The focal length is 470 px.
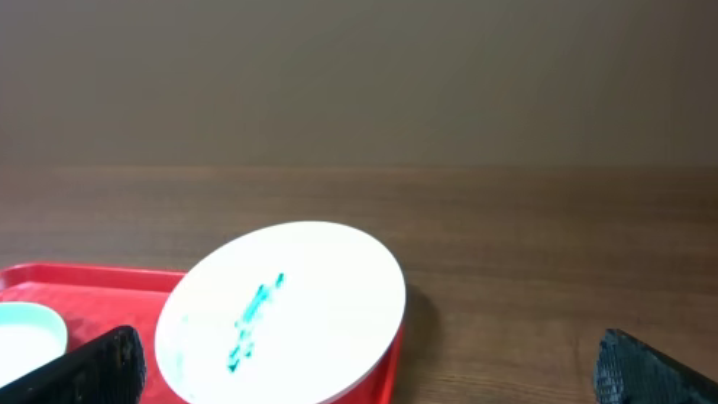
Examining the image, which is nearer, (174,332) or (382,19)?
(174,332)

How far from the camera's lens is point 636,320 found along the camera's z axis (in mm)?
349

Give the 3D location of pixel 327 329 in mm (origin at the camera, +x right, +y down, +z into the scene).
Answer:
(-23, 95, 357)

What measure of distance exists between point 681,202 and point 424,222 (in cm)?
27.2

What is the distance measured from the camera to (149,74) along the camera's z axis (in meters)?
0.638

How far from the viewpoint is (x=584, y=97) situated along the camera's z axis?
1.763 feet

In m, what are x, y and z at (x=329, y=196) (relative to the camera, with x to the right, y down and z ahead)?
(-0.036, -0.008, 0.578)

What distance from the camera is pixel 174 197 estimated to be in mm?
615

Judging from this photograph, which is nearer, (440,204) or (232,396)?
(232,396)

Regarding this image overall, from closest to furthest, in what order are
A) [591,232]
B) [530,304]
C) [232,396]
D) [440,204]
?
1. [232,396]
2. [530,304]
3. [591,232]
4. [440,204]

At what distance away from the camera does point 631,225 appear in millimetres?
459

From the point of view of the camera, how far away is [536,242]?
45.0cm

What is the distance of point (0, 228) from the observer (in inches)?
22.91

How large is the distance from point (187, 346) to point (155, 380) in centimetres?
3.0

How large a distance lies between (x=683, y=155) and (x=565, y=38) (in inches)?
8.08

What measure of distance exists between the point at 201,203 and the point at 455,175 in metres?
0.320

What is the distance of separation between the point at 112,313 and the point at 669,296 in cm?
46.1

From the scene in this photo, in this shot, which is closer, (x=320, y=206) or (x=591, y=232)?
(x=591, y=232)

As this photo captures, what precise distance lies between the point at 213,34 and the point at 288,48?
10.1 cm

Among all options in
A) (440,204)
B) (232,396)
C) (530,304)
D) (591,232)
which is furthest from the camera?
(440,204)

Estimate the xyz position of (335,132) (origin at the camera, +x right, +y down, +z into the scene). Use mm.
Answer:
(-32, -93, 625)

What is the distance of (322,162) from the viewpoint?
651mm

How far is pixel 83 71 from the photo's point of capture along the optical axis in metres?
0.657
